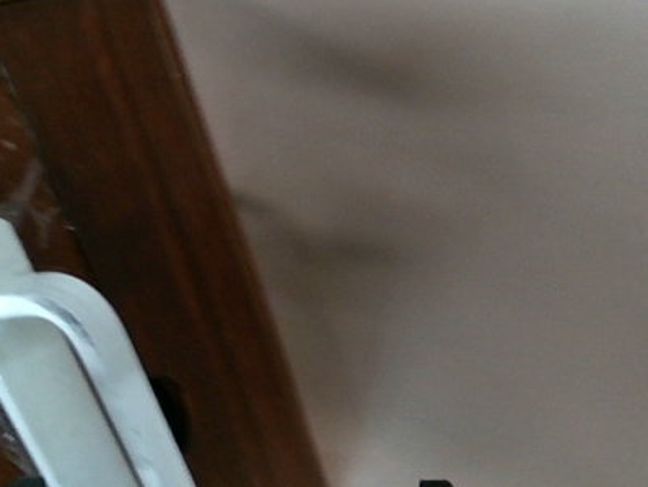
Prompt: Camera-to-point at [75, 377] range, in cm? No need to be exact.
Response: 19 centimeters.

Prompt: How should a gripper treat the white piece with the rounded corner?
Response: Gently, holding it by its edge

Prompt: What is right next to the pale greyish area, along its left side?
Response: A dark brown wooden strip

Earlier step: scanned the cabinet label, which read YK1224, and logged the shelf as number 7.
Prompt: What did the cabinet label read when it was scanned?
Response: The cabinet label read YK1224.

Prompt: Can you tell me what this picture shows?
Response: A blurry, tilted close view of a dark reddish-brown wooden surface with a white rounded object at the lower left and a plain pale greyish area with soft shadows on the right.

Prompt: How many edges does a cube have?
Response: Twelve edges

